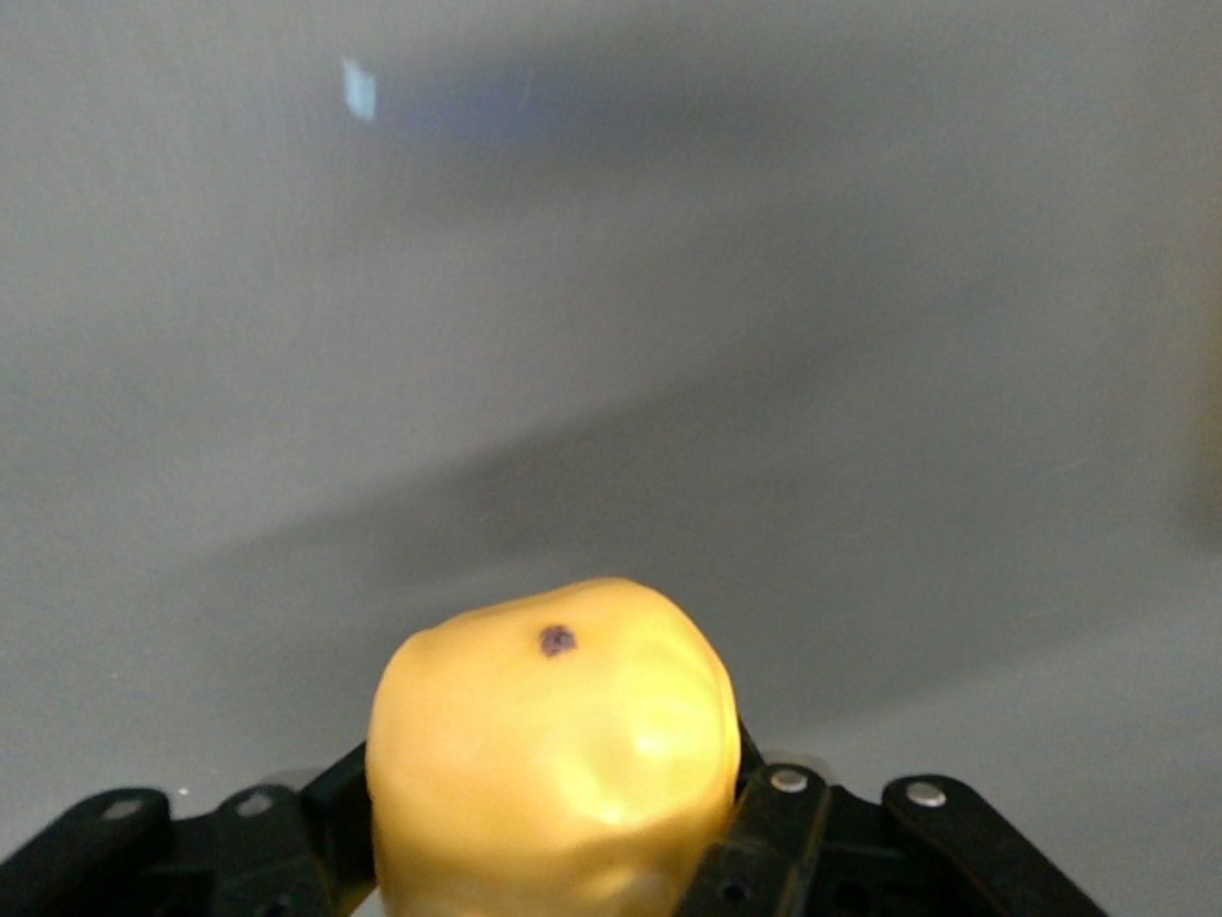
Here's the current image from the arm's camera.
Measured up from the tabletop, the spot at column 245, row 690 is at 0.0cm.
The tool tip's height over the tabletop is 6.7cm.
